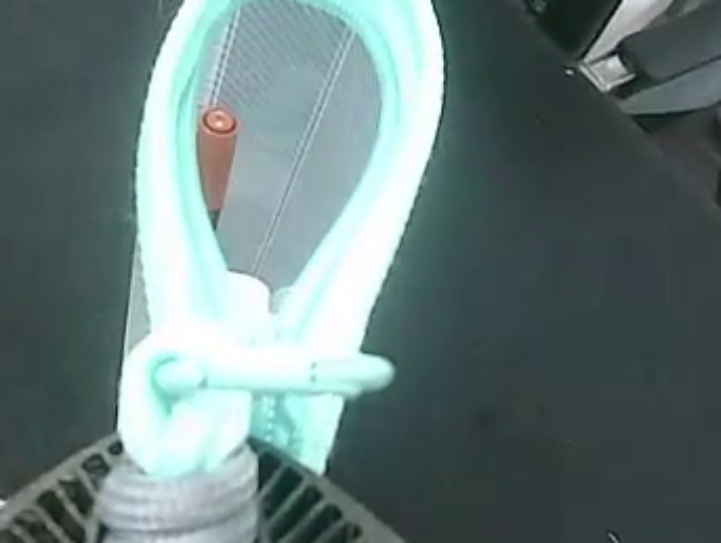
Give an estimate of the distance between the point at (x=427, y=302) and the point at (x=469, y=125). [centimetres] About 10.0 centimetres, straight-line.
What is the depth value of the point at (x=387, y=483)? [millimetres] That's 369 millimetres.
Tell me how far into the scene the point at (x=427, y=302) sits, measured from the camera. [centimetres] Close to 41.4 centimetres.
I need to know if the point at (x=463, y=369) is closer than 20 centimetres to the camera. no
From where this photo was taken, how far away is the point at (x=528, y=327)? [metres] Around 0.423 metres.
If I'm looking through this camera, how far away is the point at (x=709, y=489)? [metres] The point at (x=709, y=489) sits about 0.414 metres away.
